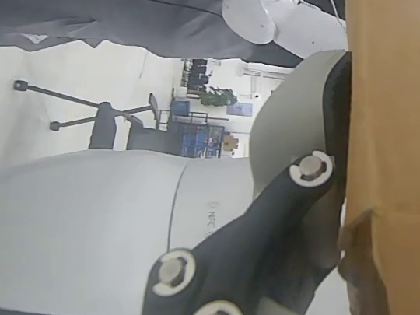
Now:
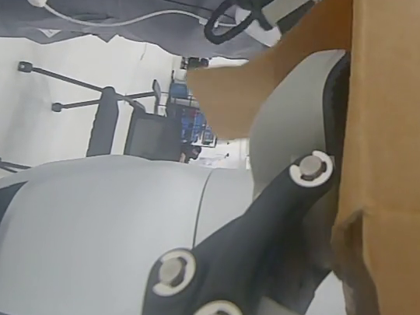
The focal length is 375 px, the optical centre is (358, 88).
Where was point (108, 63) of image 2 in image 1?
[105, 80]
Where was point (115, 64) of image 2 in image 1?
[113, 82]
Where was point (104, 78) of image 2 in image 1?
[101, 95]
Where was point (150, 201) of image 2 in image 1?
[127, 189]
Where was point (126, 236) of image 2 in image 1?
[102, 224]
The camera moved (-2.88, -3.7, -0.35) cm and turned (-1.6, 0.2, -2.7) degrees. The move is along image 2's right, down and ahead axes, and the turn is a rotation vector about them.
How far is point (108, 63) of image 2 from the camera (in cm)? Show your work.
Match in image 1: (105, 80)
Lens distortion: too large to triangulate
Depth by eye ≈ 278.6 cm
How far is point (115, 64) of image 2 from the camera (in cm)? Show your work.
Match in image 1: (113, 82)
Lens distortion: too large to triangulate
Depth by eye ≈ 295.6 cm
